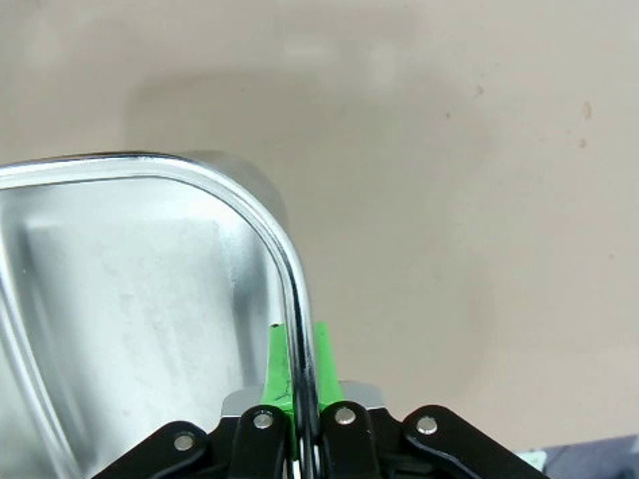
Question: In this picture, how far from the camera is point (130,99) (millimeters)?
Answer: Somewhere near 297 mm.

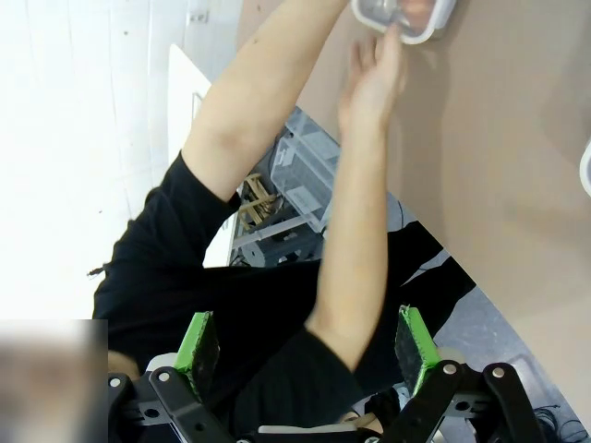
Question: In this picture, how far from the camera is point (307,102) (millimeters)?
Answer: Somewhere near 627 mm.

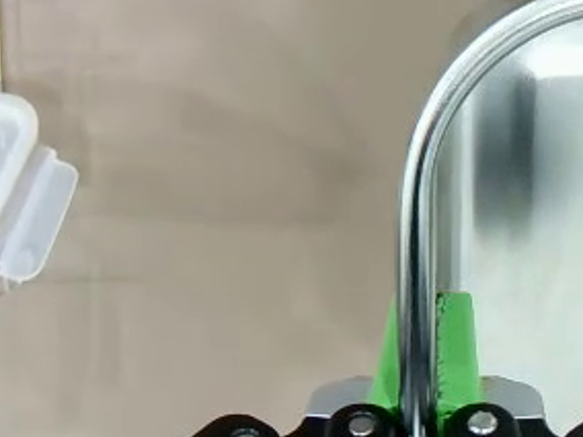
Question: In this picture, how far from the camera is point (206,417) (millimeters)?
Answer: Somewhere near 419 mm.

